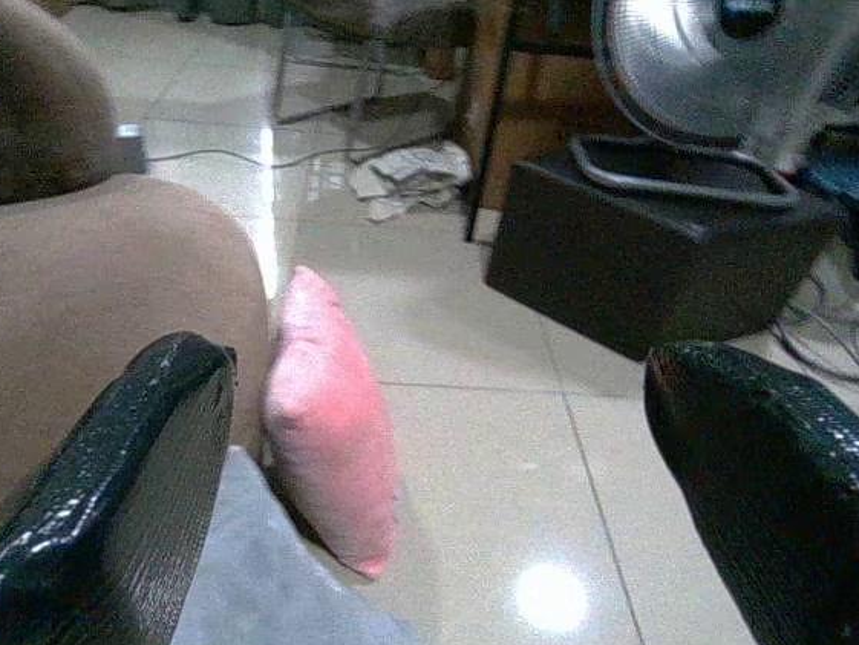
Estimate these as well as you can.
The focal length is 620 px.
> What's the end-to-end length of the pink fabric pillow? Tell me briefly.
Estimated 40.1 cm.
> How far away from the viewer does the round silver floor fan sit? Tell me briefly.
Depth: 99.6 cm.
